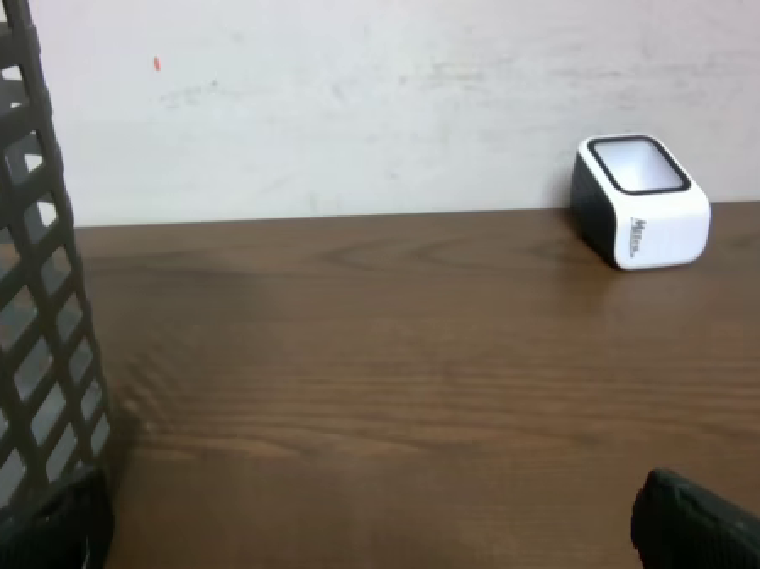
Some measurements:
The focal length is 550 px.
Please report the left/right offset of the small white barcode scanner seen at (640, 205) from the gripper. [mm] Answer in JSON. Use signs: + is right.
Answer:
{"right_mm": 224}
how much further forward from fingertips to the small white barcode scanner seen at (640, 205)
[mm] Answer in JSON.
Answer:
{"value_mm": 373}
